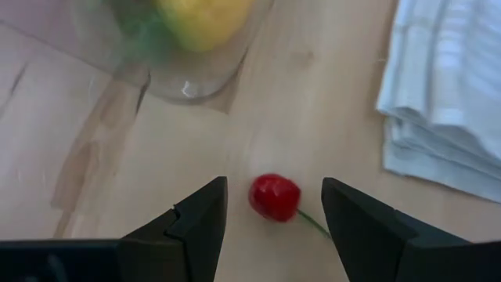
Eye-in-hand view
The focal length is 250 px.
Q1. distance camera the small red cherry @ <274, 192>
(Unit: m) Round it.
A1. In this image, the depth of the small red cherry @ <274, 192> is roughly 0.11 m.

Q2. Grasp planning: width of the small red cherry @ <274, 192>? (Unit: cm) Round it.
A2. For the small red cherry @ <274, 192>, the width is 2 cm.

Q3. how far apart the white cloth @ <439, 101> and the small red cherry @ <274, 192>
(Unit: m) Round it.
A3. The direct distance between the white cloth @ <439, 101> and the small red cherry @ <274, 192> works out to 0.09 m.

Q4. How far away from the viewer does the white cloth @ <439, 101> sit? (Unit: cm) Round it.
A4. The distance from the camera to the white cloth @ <439, 101> is 12 cm.

